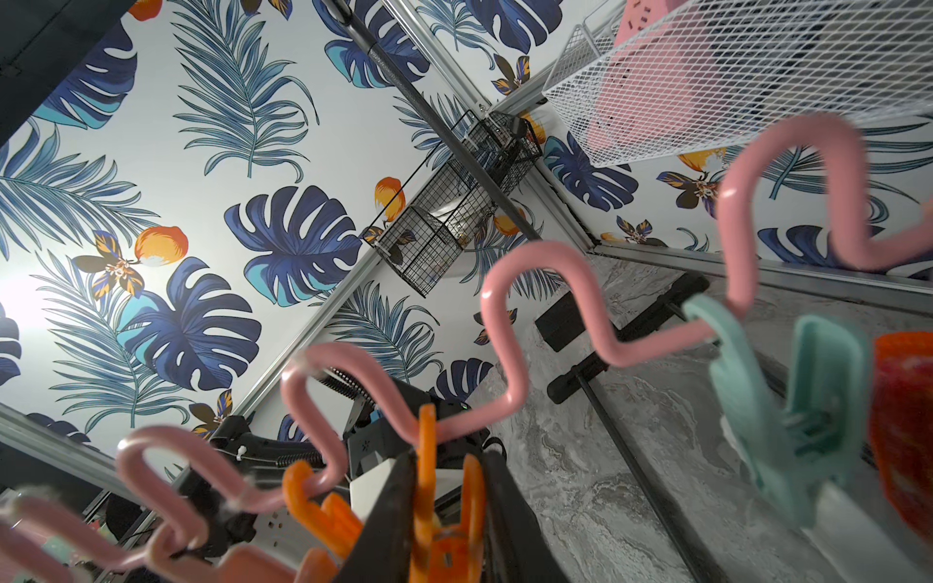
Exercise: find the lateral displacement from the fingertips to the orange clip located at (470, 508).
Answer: right: 0.4 cm
